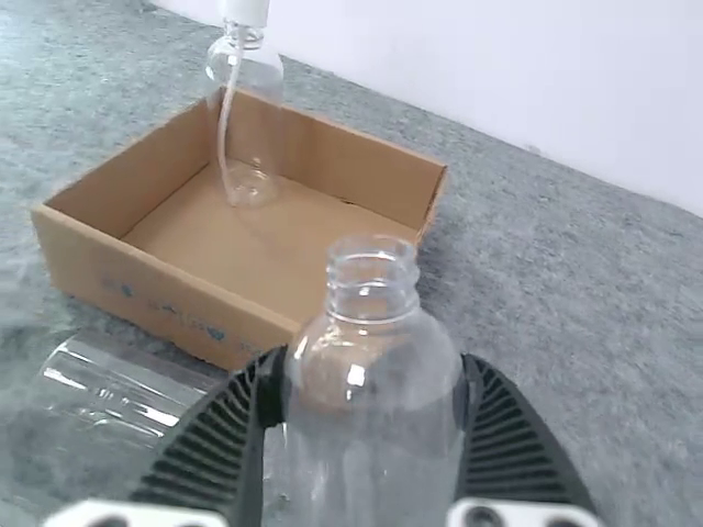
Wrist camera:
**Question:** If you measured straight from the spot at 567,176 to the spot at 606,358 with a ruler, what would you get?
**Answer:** Looks like 15.8 centimetres.

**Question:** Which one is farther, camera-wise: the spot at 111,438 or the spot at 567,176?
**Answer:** The spot at 567,176 is deeper.

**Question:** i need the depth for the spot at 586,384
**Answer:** About 25.3 centimetres.

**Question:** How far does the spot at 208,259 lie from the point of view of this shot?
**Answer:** About 26.1 centimetres from the camera.

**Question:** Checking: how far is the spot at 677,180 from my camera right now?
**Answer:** Around 36.2 centimetres.

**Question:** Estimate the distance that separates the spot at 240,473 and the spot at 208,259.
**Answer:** It comes to 18.7 centimetres.

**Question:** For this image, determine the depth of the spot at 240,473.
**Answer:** Roughly 8.7 centimetres.

